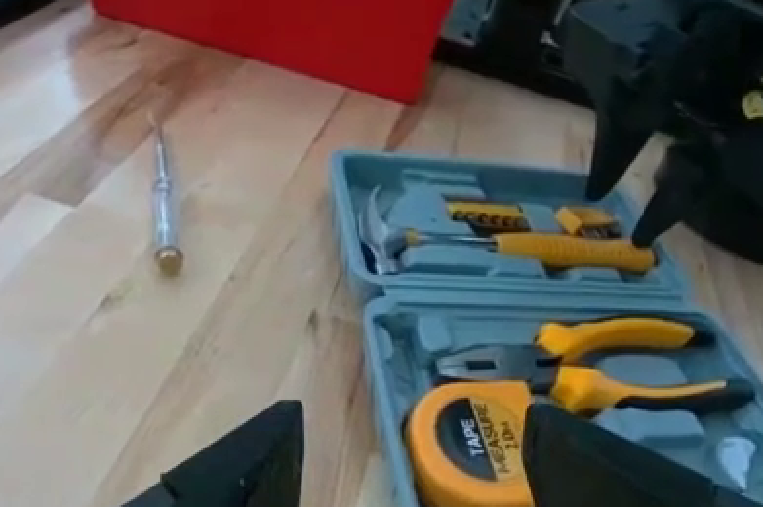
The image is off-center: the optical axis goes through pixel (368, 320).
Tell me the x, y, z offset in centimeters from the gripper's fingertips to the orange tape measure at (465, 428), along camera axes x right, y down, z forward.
(2.9, 2.5, 14.6)
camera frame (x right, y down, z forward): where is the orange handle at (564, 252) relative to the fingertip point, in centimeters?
(10.4, -5.8, 25.6)
